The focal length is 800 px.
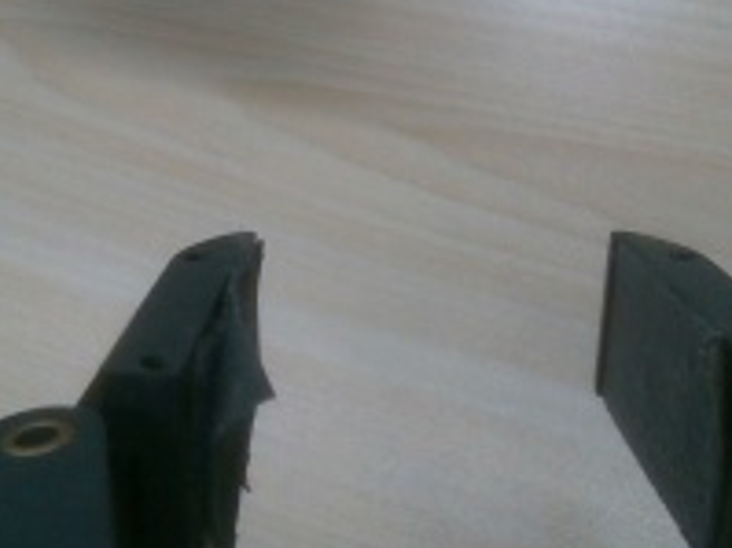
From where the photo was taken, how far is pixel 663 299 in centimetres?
8.7

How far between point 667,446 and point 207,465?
49mm

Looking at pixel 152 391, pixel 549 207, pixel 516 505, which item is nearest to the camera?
pixel 152 391

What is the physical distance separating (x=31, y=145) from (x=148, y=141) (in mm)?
32

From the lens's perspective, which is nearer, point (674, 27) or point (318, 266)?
point (318, 266)

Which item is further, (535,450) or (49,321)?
(49,321)

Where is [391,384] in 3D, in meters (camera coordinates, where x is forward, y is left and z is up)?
(0.158, -0.005, -0.022)

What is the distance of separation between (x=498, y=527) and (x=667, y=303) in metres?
0.070

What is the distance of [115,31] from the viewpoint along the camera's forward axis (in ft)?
0.722

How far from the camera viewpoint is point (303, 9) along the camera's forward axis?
21.4 centimetres

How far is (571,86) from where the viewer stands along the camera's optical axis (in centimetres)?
18.9

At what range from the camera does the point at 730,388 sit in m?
0.075

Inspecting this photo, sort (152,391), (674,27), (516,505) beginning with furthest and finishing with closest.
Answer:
(674,27) → (516,505) → (152,391)

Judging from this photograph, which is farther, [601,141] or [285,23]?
[285,23]

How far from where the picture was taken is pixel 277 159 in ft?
0.623

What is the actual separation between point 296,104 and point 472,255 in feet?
0.203

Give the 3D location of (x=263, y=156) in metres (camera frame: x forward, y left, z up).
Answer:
(0.191, 0.025, 0.028)

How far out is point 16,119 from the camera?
0.681ft

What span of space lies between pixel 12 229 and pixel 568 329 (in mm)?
130

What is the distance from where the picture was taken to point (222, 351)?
0.086 metres

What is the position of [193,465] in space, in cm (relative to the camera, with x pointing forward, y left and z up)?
(7.4, 1.6, -1.8)

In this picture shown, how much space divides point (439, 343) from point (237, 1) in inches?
4.67

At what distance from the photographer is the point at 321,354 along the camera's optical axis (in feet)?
0.535
